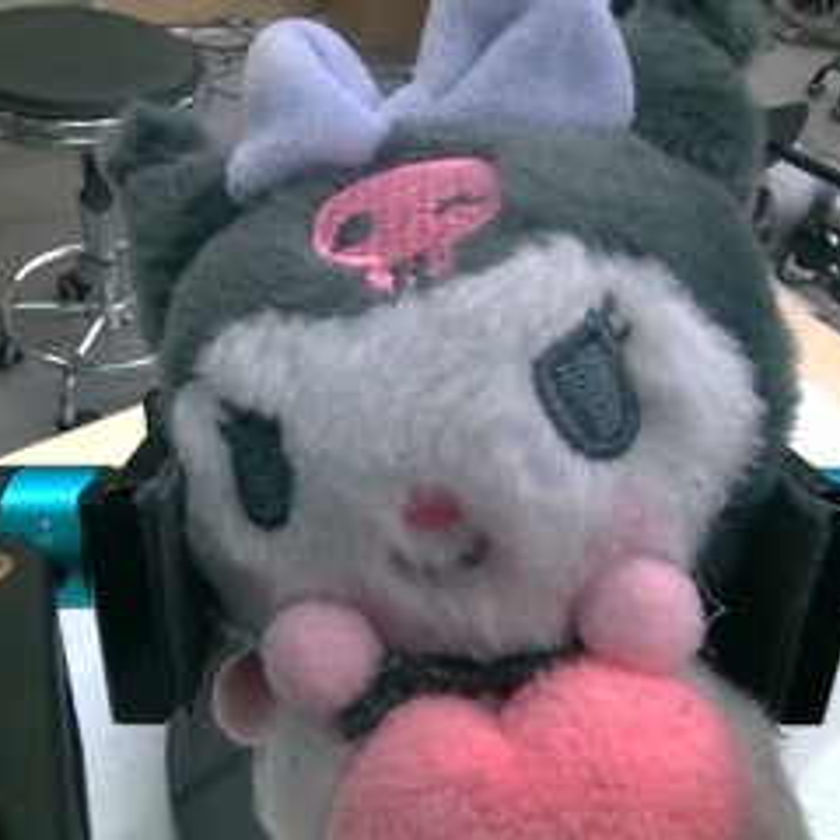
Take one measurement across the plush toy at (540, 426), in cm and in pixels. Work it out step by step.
True size: about 6.4 cm
Endpoints: (183, 466), (795, 399)
Apparent size = sqrt((795 - 183)^2 + (466 - 399)^2) = 616 px
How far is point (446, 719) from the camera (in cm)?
6.5
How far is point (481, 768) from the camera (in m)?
0.061
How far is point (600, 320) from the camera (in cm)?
7.1
